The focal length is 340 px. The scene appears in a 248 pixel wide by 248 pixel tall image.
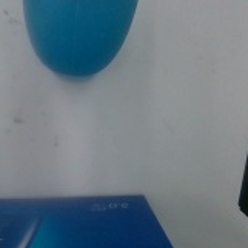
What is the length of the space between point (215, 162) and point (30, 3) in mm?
255

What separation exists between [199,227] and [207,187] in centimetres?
4.2

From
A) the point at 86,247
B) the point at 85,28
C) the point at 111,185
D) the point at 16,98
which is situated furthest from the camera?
the point at 111,185

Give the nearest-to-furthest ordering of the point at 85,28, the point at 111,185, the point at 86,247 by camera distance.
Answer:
1. the point at 85,28
2. the point at 86,247
3. the point at 111,185

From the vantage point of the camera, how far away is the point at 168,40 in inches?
12.75

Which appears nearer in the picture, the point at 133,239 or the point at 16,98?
the point at 133,239

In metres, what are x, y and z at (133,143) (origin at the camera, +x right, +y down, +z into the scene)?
(0.008, 0.019, 0.329)

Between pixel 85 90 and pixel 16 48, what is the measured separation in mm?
76

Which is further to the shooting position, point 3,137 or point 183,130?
point 183,130

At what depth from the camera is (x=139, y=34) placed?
0.319 m

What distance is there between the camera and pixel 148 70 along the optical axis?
32.4cm

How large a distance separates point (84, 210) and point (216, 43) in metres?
0.196

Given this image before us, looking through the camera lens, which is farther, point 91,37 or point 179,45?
point 179,45

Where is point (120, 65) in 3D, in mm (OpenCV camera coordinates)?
(-4, -55, 319)

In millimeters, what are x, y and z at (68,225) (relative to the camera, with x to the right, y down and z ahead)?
(-43, 78, 254)

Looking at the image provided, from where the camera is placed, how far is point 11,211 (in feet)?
0.909

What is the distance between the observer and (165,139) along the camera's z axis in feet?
1.096

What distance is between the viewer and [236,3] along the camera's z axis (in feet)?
1.081

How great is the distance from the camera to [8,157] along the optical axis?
1.015 ft

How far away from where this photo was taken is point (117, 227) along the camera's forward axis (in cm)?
25.5

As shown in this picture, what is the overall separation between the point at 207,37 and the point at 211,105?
6.4 cm

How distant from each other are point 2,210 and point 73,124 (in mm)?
102

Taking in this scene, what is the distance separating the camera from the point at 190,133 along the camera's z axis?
0.337 m
